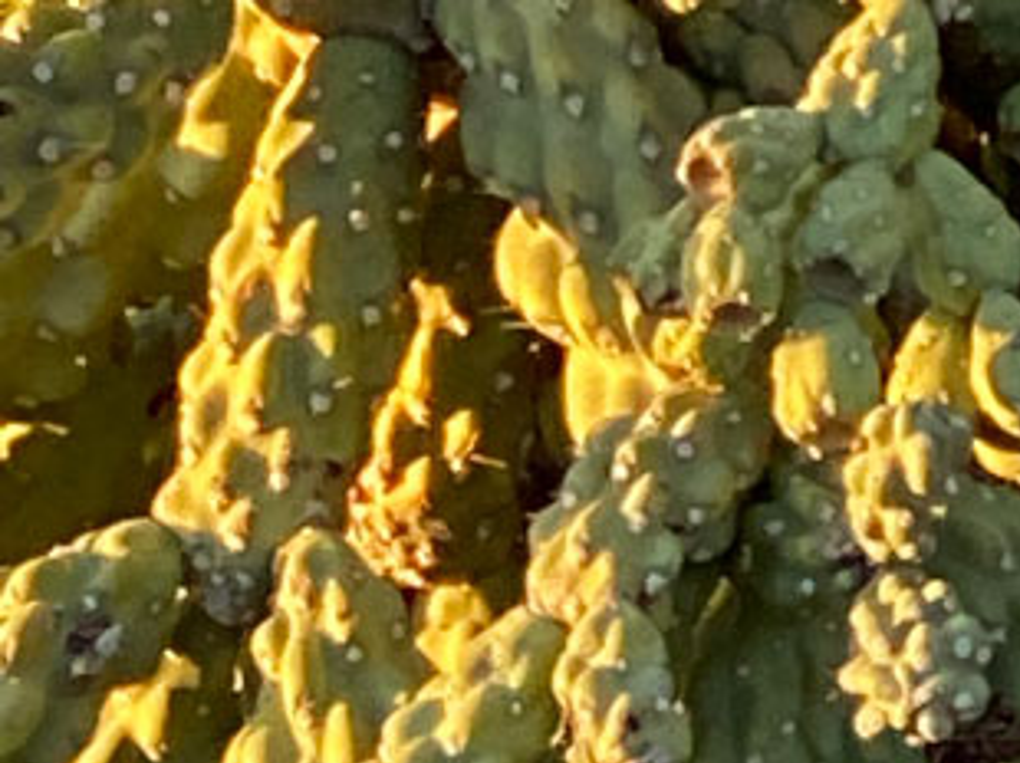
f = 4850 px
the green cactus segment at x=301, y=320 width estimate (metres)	0.05
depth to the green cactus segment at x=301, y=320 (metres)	1.21
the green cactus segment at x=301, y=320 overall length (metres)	0.15
